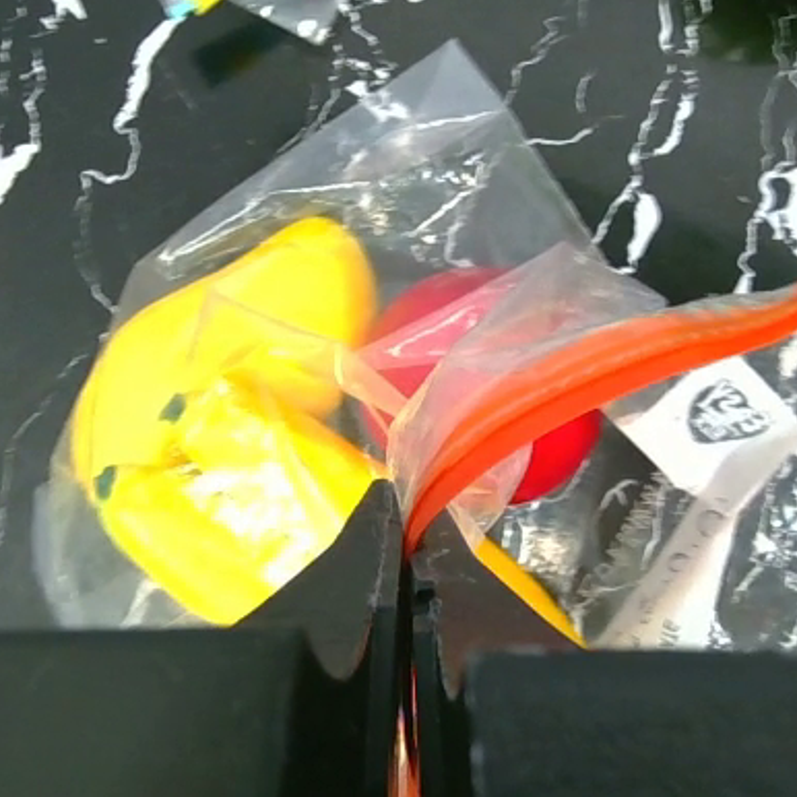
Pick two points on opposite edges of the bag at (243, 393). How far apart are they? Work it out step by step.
Physical span ≈ 24.9 cm
Opposite edges: (50, 599), (508, 112)
Span in pixels = √((508 - 50)² + (599 - 112)²) = 669 px
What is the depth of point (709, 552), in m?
0.299
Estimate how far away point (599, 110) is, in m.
0.306
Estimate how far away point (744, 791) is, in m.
0.032
